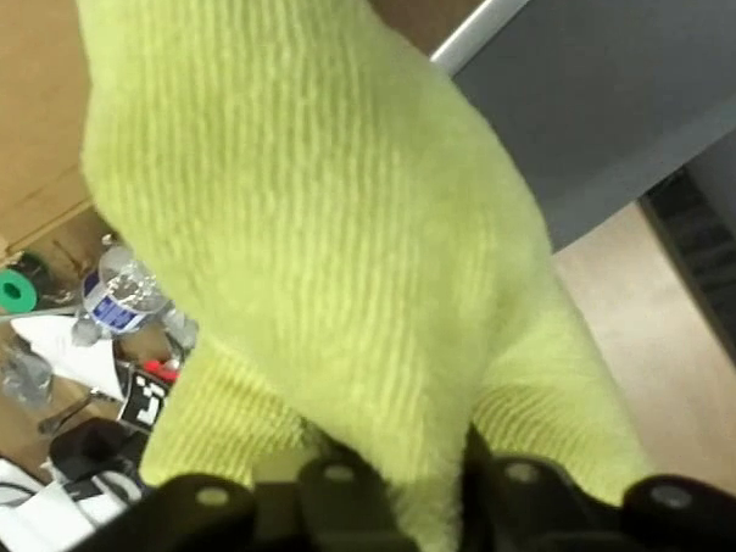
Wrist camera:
**what is distance of the point at (32, 27) to the camera**
34.4 centimetres

**Check if the point at (670, 412) is closer to camera than the point at (406, 179).**
no

**Depth reading at the point at (240, 244)?**
13.1 centimetres

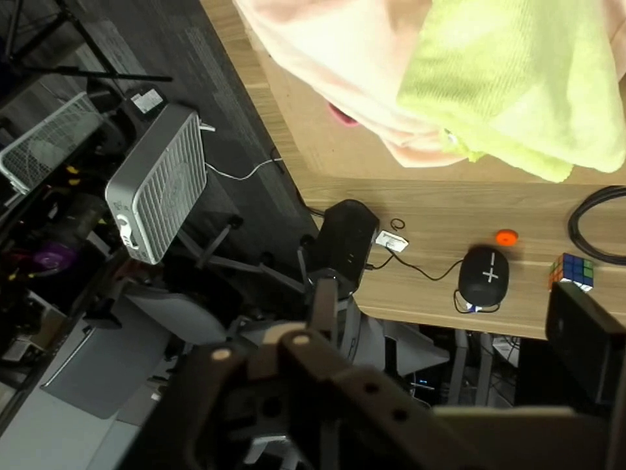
**what is distance of the point at (497, 283) to the camera**
87.8 centimetres

**Check if the point at (107, 75) is closer to camera than the point at (374, 269).**
no

**Depth reading at the point at (344, 307)?**
194.8 centimetres

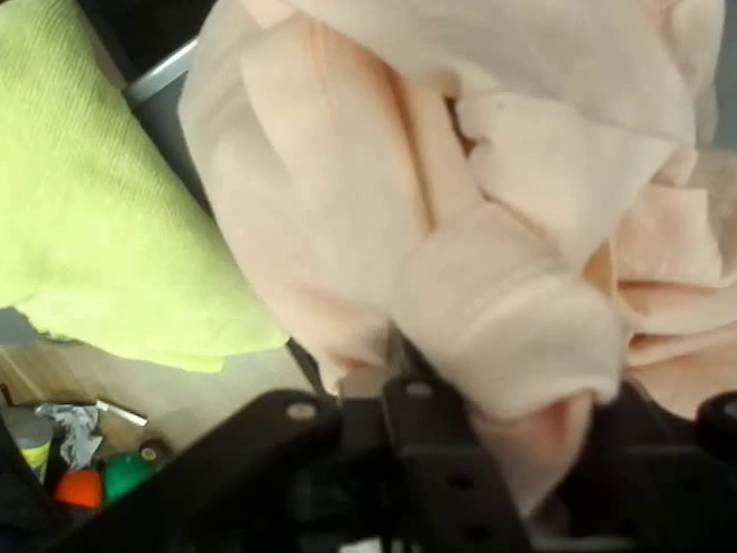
**what is distance of the point at (680, 208) to the camera**
16.5 centimetres

**Check if the point at (14, 296) is closer to camera than the point at (291, 477).**
no

**Depth reading at the point at (535, 292)?**
13.5 centimetres

